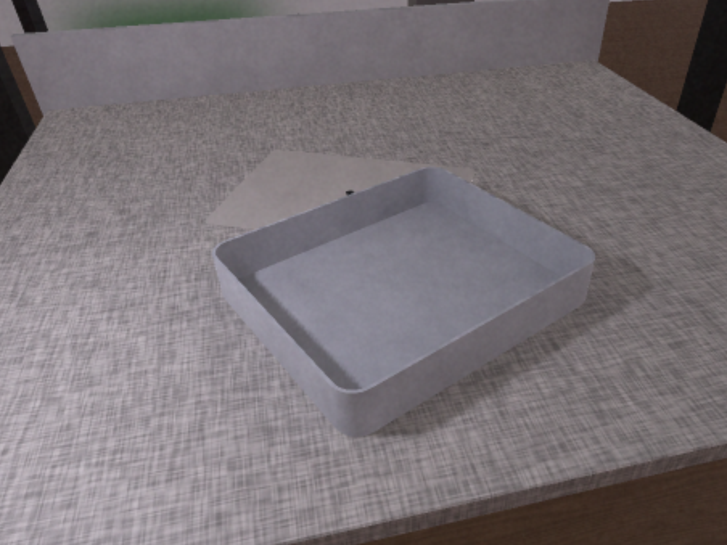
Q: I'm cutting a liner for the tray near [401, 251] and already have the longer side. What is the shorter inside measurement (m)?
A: 0.305 meters.
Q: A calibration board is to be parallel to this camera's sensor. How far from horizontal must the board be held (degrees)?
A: 54 deg.
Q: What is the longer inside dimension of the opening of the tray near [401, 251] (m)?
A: 0.356 meters.
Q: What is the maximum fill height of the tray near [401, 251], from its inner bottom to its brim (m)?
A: 0.059 meters.
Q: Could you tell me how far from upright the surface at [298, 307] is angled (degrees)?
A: 90 deg.
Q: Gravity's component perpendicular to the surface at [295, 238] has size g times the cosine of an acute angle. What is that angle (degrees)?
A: 90 deg.
